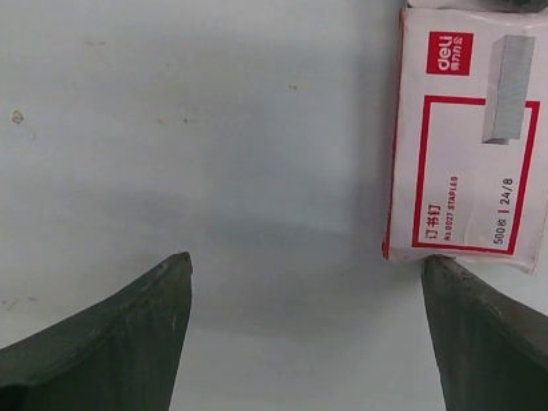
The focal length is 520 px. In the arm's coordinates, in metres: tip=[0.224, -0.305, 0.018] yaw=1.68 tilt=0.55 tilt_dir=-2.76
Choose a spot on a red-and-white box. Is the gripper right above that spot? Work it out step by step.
Red-and-white box: pixel (483, 80)
Spot straight below the gripper: (307, 216)
Gap right in the image ~ 0.044 m
Gap up in the image ~ 0.043 m
Image right, in the arm's axes = (cos(yaw), sin(yaw)) = (cos(1.68), sin(1.68)) = (-0.109, 0.994)
Image up, in the arm's axes = (-sin(yaw), cos(yaw)) = (-0.994, -0.109)
Move = gap right * image right + gap up * image up = 0.044 * (-0.109, 0.994) + 0.043 * (-0.994, -0.109) = (-0.048, 0.039) m
Goal = tip + move = (0.224, -0.305) + (-0.048, 0.039) = (0.176, -0.266) m
Length of the move = sqrt((-0.048)**2 + 0.039**2) = 0.062 m
Lined up (within 0.02 m)? 0.062 >= 0.02, so no
